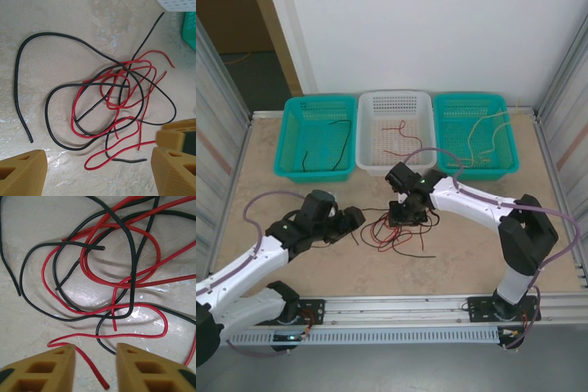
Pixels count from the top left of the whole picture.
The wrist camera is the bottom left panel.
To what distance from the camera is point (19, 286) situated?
0.642 feet

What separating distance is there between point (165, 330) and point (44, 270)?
14.1 centimetres

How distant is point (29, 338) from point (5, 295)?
6.8 centimetres

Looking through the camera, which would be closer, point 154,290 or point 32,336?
point 154,290

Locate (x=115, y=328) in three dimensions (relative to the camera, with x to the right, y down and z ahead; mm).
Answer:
(18, 36, 172)

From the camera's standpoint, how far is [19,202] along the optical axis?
16.1 centimetres

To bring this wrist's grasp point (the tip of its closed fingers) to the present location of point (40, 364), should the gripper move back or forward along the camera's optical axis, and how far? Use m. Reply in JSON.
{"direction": "back", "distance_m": 0.021}

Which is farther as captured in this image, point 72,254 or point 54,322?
point 54,322

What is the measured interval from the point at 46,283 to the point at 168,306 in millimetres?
129

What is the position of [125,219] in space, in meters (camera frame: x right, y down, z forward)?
(0.023, -0.063, 0.135)

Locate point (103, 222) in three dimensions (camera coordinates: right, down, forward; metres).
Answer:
(0.005, -0.062, 0.138)

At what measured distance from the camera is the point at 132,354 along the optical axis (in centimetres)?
7.8

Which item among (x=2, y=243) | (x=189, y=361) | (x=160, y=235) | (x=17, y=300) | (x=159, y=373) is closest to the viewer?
(x=159, y=373)

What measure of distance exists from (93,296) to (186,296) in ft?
0.288

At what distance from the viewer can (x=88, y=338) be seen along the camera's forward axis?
0.633 ft

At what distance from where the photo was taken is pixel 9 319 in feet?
0.744

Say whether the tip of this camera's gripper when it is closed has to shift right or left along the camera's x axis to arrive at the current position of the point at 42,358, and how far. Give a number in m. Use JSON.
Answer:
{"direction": "left", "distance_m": 0.025}

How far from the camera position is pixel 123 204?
0.129 m

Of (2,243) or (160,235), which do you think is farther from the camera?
(2,243)

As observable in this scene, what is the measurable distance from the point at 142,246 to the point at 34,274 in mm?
123

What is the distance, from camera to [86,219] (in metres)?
0.144

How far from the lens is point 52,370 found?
0.237ft

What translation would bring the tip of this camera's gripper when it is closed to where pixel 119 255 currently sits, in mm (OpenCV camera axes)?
(21, -69, 54)

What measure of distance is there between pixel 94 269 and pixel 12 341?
0.589ft

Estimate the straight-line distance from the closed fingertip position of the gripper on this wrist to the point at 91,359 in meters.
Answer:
0.119

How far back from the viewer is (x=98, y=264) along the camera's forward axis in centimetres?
15.8

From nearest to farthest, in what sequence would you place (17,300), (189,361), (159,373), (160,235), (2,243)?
(159,373) → (160,235) → (189,361) → (2,243) → (17,300)
